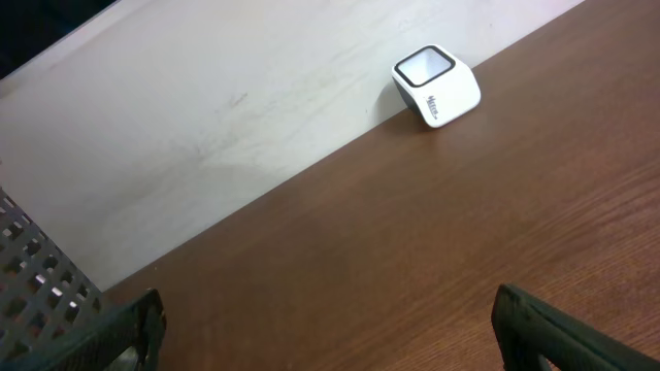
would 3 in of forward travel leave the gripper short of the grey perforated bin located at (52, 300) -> yes
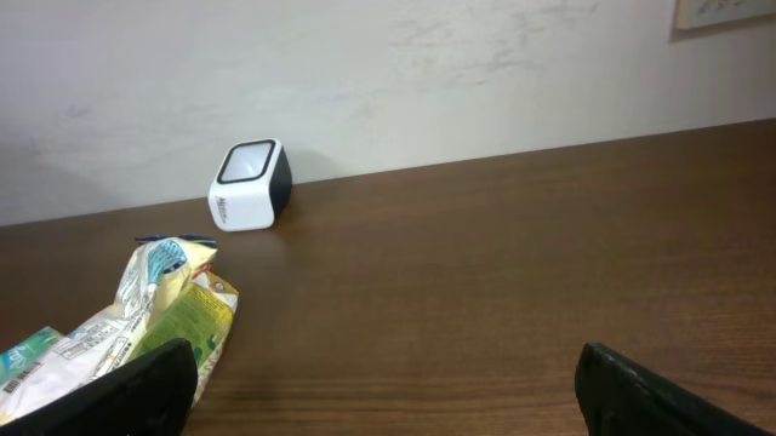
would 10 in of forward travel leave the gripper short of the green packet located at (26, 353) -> no
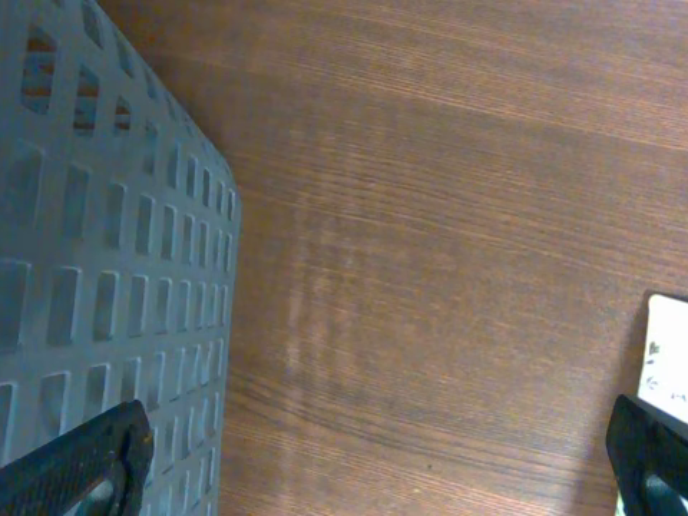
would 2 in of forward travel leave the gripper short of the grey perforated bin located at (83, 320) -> yes
